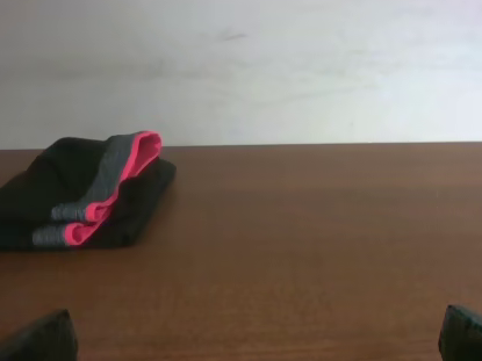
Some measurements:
* **lateral correction for the cloth located at <49, 209>:** 22.6 centimeters to the left.
* **the cloth located at <49, 209> depth estimate:** 40.0 centimeters.
